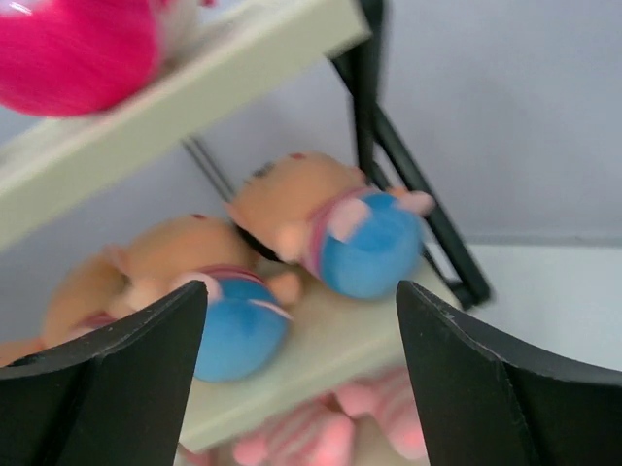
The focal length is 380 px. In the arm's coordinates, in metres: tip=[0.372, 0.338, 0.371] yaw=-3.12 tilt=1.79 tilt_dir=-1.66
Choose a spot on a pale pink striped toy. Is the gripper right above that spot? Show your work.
Pale pink striped toy: at (387, 408)
Going straight down, the gripper lands at: (394, 428)
Offset right in the image ≈ -0.030 m
Offset up in the image ≈ 0.086 m
Image right, in the arm's axes = (cos(yaw), sin(yaw)) = (cos(-3.12), sin(-3.12)) = (-1.000, -0.022)
Image up, in the arm's axes = (-sin(yaw), cos(yaw)) = (0.022, -1.000)
Move = offset right · image right + offset up · image up = -0.030 · (-1.000, -0.022) + 0.086 · (0.022, -1.000) = (0.032, -0.085) m
Goal = tip + move = (0.372, 0.338) + (0.032, -0.085) = (0.404, 0.253) m
Distance to move = √(0.032² + (-0.085)²) = 0.091 m
Lined up (within 0.02 m)? 0.091 ≥ 0.02, so no
